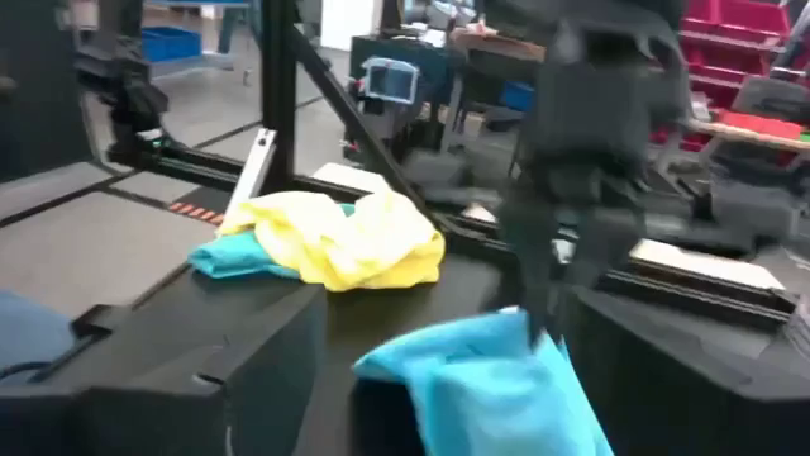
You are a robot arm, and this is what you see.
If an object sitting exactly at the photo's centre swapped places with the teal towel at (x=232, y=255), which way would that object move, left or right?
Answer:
left
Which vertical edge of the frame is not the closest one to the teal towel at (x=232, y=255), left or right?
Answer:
right
